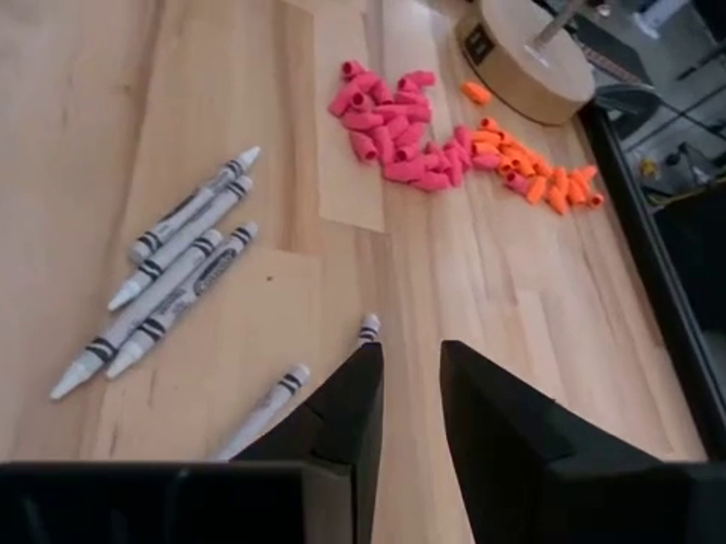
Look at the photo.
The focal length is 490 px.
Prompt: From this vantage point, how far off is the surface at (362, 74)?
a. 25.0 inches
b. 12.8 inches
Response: b. 12.8 inches

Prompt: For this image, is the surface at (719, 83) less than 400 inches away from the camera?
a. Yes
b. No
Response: a. Yes

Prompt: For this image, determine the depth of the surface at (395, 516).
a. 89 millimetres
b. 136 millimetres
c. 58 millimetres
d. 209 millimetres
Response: d. 209 millimetres

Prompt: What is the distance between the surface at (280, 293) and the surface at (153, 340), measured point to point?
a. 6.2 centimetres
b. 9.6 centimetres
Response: a. 6.2 centimetres

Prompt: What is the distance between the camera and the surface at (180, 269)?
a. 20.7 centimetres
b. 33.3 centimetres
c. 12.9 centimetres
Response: a. 20.7 centimetres

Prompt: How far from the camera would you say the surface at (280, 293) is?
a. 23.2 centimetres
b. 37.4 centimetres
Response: a. 23.2 centimetres

